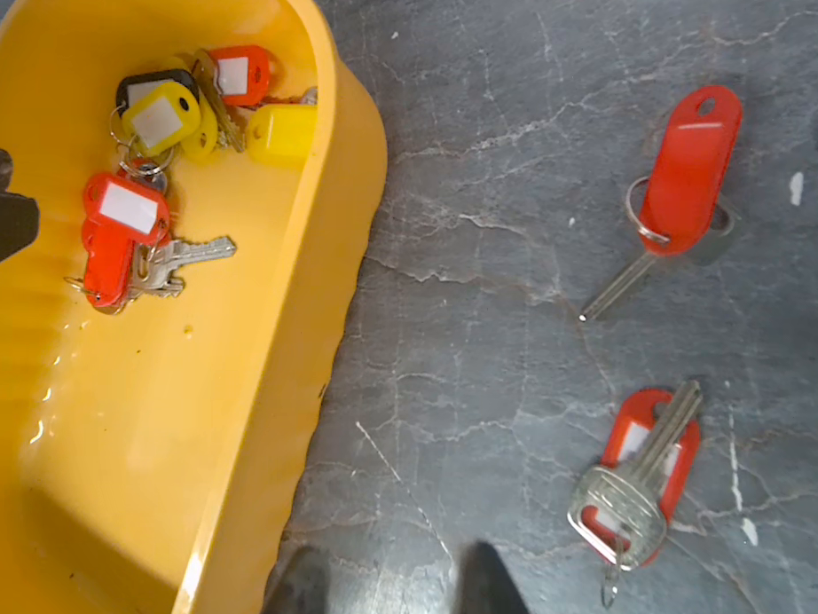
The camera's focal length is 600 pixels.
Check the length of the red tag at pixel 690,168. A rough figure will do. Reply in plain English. In real life, the red tag at pixel 690,168 is about 0.05 m long.
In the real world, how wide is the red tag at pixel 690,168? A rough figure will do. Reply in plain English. To grasp the red tag at pixel 690,168, the gripper must open about 0.02 m.
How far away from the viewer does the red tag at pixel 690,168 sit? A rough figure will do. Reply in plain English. The red tag at pixel 690,168 is at a depth of 0.17 m.
